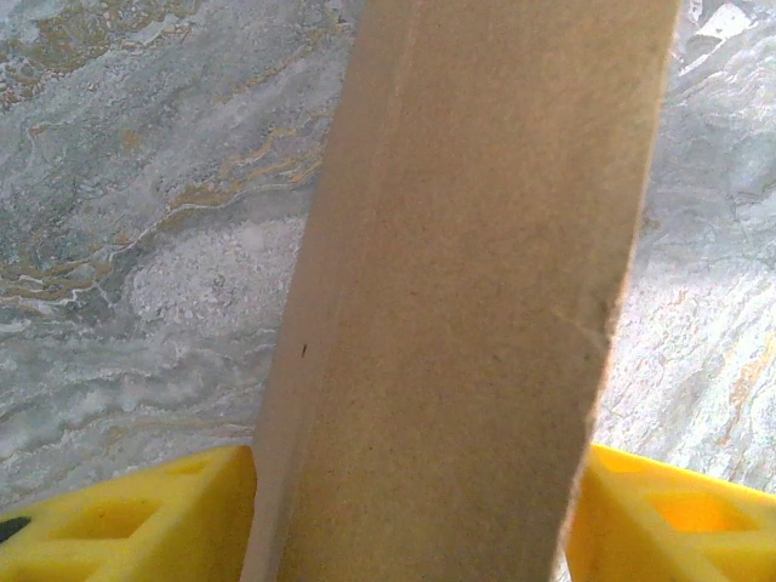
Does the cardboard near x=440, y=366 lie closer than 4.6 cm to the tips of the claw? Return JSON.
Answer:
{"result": true}
